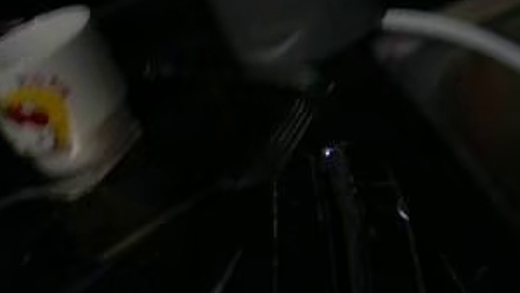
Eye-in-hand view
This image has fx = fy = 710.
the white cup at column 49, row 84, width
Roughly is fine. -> Around 8 cm
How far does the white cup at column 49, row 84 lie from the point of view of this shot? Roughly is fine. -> Around 42 cm
